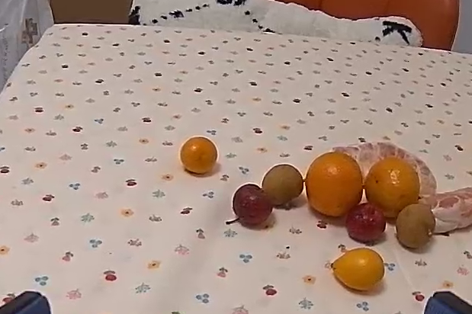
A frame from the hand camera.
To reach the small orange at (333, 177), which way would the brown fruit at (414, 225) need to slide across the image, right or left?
Left
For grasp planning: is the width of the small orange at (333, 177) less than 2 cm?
No
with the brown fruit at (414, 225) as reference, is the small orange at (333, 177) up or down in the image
Up
